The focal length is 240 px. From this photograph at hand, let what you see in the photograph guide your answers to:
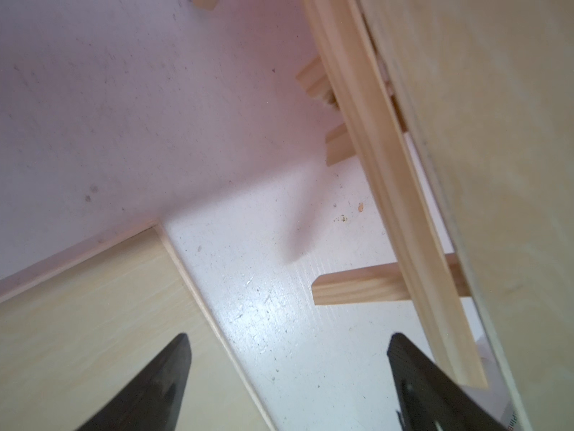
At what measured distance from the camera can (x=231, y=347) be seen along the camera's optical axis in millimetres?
170

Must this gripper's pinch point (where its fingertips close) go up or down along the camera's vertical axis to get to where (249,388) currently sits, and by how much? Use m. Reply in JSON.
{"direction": "down", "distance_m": 0.067}

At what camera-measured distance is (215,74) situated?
0.150 m

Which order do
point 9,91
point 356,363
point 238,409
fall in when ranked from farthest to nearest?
point 356,363, point 238,409, point 9,91

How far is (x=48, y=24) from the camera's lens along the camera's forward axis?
0.117m

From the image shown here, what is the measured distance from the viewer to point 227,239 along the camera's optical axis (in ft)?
0.534

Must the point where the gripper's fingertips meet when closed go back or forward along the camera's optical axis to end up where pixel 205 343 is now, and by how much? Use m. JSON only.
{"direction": "forward", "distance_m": 0.064}

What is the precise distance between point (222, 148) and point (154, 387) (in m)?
0.121

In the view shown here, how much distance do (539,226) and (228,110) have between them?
0.158 metres

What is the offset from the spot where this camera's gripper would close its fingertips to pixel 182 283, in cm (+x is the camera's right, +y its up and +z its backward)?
(-6.6, 1.0, -5.5)

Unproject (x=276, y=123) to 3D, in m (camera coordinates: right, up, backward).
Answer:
(-0.007, 0.061, -0.168)

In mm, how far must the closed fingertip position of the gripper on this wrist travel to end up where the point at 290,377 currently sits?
121

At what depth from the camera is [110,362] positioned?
139 millimetres

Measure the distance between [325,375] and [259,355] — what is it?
0.068 metres

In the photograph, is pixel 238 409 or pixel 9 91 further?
pixel 238 409

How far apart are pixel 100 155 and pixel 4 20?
0.065 metres

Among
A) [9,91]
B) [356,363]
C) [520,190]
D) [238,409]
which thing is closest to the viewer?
[520,190]

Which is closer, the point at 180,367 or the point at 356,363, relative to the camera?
the point at 180,367

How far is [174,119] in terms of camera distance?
0.471 feet

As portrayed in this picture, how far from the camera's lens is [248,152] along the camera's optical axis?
16.3 cm

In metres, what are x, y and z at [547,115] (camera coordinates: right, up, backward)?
(0.075, 0.027, -0.068)

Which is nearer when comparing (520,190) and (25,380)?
(520,190)

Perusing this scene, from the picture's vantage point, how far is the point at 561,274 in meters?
0.080

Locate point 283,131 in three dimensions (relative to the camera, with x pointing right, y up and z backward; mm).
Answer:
(-3, 56, -171)

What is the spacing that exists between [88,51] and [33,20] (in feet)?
0.073

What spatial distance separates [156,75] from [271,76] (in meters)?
0.071

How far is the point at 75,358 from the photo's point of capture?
13.2 cm
